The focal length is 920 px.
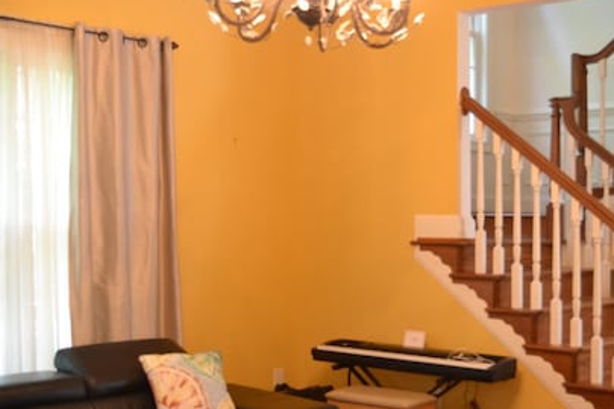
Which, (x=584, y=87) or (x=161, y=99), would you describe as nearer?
(x=161, y=99)

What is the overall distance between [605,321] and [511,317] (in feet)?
2.49

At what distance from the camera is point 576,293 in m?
4.73

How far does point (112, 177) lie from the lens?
16.0 ft

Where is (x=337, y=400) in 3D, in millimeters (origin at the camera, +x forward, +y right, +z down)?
(4955, 164, 1062)

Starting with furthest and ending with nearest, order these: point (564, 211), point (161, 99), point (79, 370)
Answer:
point (564, 211) → point (161, 99) → point (79, 370)

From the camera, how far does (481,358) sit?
4.86m

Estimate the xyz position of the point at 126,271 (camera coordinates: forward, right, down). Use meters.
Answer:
(4.89, -0.96, 0.36)

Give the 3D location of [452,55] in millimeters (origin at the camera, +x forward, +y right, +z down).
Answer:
(5291, 830, -849)

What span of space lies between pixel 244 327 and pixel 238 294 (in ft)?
0.71

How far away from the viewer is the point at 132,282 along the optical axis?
493 centimetres

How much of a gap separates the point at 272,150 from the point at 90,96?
1441mm

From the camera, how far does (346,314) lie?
5.76 meters

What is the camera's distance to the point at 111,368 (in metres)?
4.37

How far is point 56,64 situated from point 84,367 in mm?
1542

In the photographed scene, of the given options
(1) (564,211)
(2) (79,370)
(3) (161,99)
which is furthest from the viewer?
(1) (564,211)

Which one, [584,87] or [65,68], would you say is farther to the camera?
[584,87]

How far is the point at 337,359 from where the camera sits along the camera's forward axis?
17.2 feet

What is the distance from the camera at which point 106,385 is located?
14.1ft

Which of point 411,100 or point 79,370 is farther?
point 411,100

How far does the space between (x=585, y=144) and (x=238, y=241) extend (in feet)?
7.41

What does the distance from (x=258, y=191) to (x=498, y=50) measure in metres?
2.69

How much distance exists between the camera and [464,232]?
17.1 ft
